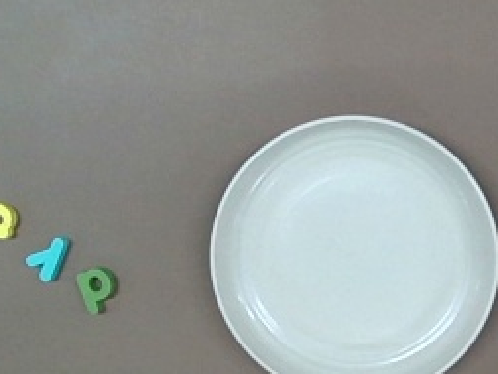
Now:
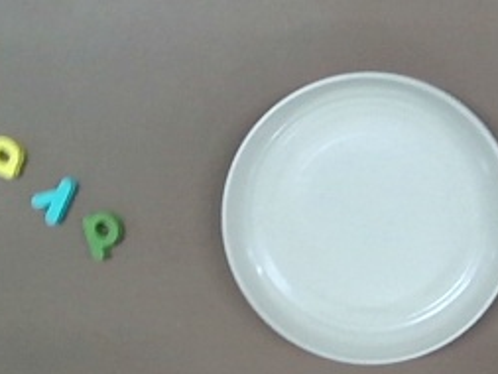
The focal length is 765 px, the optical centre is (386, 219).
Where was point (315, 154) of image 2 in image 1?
[298, 198]
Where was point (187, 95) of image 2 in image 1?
[171, 149]
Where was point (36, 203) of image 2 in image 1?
[30, 263]
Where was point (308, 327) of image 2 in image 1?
[301, 368]
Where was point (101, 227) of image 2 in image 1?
[95, 282]
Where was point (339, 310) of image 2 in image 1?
[331, 349]
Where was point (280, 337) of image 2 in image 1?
out of view
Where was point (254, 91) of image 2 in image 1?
[236, 141]
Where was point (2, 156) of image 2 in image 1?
out of view
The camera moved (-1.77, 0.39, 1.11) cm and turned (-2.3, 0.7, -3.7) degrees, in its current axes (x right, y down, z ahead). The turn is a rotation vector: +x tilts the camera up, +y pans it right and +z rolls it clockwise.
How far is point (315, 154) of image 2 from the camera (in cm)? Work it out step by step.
Match in image 1: (298, 198)
Lens distortion: small
Without the rotation = (298, 198) rotated by (2.3, -0.7, 3.7) degrees = (291, 161)
Disparity in x = 291 − 315 = -24 px
Pixels from centre = 291 − 386 = -95 px
Depth = (focal length × move right − pixels from centre × move ahead) ÷ disparity = (765 × (-1.77) − (-95) × 1.11) ÷ (-24) = (-1354.05 − (-105.45)) ÷ (-24) = -1248.6 ÷ (-24) = 52.0 cm
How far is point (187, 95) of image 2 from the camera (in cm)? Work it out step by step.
Match in image 1: (171, 149)
Lens distortion: small
Without the rotation = (171, 149) rotated by (2.3, -0.7, 3.7) degrees = (166, 103)
Disparity in x = 166 − 187 = -21 px
Pixels from centre = 166 − 386 = -220 px
Depth = (focal length × move right − pixels from centre × move ahead) ÷ disparity = (765 × (-1.77) − (-220) × 1.11) ÷ (-21) = (-1354.05 − (-244.2)) ÷ (-21) = -1109.85 ÷ (-21) = 52.8 cm
